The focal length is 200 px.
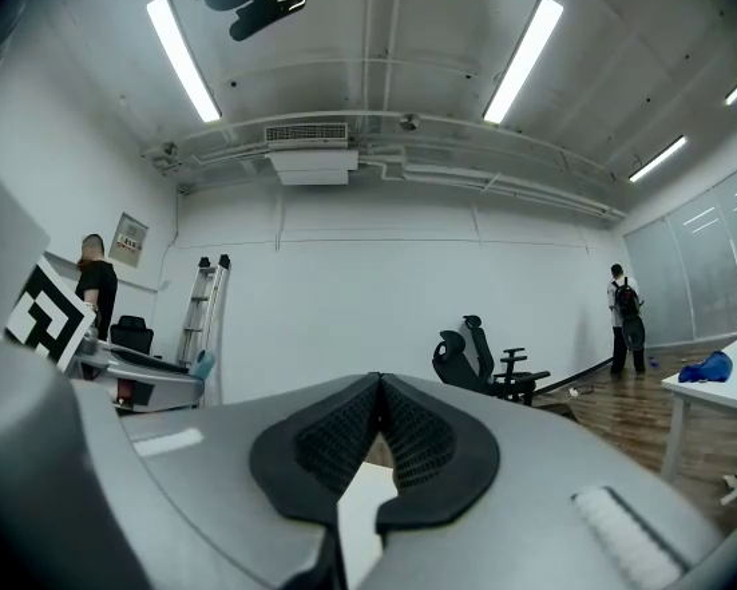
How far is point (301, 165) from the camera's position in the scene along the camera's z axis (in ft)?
25.82

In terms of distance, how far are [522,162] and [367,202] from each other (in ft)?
31.52

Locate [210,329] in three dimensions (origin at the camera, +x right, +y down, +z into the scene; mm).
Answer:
(-7287, 1703, 8166)

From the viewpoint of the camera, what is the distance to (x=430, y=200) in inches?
389.29

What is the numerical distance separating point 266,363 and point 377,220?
8.30 m

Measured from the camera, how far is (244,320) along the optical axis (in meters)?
8.54

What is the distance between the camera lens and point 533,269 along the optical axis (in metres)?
9.16

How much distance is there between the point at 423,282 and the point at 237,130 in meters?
11.24

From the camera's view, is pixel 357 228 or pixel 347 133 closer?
pixel 347 133

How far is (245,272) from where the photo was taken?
9.01 metres

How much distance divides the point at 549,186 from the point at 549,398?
10.96 meters

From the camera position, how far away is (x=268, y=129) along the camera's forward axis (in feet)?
20.42

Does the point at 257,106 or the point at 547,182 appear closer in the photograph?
the point at 257,106

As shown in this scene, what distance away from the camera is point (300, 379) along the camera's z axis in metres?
8.03

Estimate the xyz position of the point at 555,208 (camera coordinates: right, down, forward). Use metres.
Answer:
(12.598, -5.655, 10.050)

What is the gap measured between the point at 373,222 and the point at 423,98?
251.02 inches

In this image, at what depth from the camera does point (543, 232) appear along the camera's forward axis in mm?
9647

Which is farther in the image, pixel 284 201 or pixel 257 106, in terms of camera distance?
pixel 284 201

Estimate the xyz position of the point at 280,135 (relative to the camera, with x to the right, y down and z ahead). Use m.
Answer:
(-3.627, -6.356, 6.541)

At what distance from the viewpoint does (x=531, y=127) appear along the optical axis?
701.0cm

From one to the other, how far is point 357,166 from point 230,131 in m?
6.22
